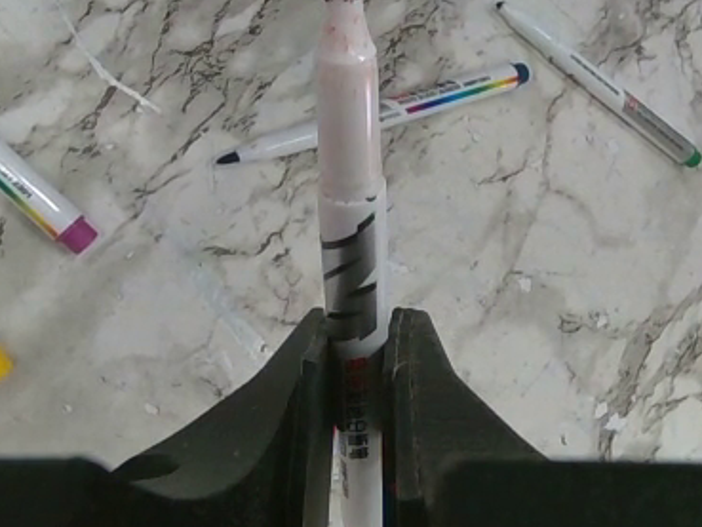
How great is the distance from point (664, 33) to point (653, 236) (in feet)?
0.334

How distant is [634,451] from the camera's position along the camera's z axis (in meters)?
0.324

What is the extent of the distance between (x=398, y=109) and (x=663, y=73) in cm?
15.8

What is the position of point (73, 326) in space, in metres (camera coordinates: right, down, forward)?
(-0.080, 0.018, 0.222)

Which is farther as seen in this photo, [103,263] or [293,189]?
[293,189]

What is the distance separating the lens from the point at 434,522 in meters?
0.042

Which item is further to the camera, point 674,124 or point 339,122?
point 674,124

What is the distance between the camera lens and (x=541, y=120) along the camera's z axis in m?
0.310

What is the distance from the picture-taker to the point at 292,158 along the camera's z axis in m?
0.257

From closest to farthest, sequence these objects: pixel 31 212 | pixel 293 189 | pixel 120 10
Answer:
pixel 31 212, pixel 120 10, pixel 293 189

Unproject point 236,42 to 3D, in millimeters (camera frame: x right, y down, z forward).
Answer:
(-38, -74, 249)

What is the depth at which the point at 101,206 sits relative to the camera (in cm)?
22.7

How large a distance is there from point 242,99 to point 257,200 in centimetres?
3.4

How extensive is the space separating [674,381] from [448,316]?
5.16 inches

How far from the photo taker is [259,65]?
25.3 centimetres

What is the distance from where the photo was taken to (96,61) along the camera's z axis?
229 millimetres

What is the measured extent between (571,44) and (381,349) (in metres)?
0.244

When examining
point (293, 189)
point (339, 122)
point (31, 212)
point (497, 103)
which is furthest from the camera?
point (497, 103)

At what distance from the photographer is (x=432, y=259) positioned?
281mm

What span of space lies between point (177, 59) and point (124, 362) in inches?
3.78

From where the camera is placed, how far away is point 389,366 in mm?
118

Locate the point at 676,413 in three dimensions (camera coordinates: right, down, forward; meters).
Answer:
(0.151, 0.070, 0.338)
